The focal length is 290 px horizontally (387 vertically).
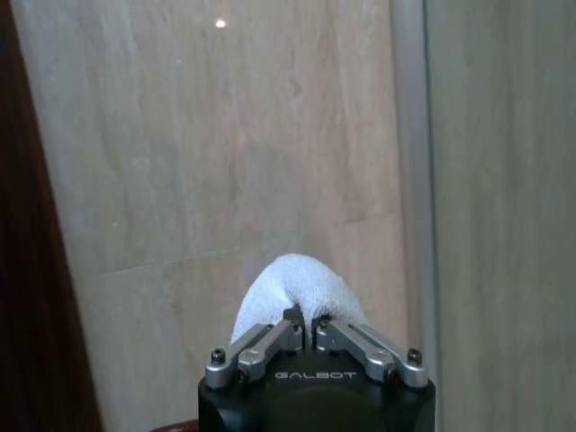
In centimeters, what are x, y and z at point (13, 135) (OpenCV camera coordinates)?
(-35.3, -8.2, 36.2)

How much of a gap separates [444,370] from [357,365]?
0.395 meters

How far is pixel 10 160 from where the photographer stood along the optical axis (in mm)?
366

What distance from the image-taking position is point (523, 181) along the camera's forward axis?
0.420 m

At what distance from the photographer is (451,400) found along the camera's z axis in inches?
18.22

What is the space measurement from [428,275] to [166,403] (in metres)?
0.410

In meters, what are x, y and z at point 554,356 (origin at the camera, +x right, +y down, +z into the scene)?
(0.410, 0.158, 0.453)

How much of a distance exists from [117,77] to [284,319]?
0.359 metres

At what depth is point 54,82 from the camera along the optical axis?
371 mm

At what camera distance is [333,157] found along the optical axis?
401mm

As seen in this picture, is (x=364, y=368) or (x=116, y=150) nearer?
(x=364, y=368)

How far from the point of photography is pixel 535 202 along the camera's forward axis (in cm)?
42.3

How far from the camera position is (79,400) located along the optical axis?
413 mm

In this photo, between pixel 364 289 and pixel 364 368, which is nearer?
pixel 364 368

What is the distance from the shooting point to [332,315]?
0.592 ft

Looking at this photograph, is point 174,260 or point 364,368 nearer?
point 364,368

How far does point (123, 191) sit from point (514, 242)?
56.6cm
